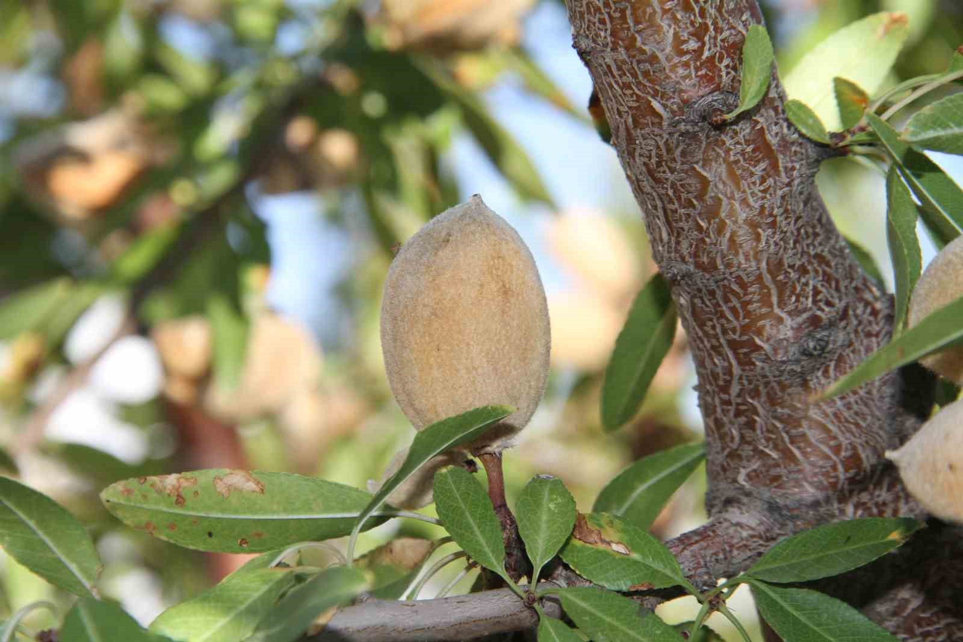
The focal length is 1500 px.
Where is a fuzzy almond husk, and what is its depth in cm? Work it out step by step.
Position in the image: (466, 322)
Opposite edges: (458, 206), (474, 451)
Apparent size = √((474 − 458)² + (451 − 206)²) = 246 px
True size ≈ 3.8 cm
Depth = focal length × true size ÷ apparent size = 1500 × 3.8 ÷ 246 = 23.2 cm
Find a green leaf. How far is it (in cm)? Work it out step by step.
Position in the image: (237, 509)
Opposite edges: (104, 503), (383, 521)
Apparent size = √((383 − 104)² + (521 − 503)²) = 280 px
True size ≈ 4.4 cm
Depth = focal length × true size ÷ apparent size = 1500 × 4.4 ÷ 280 = 23.6 cm
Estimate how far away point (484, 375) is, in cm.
23.1
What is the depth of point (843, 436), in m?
0.26
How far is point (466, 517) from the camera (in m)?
0.23
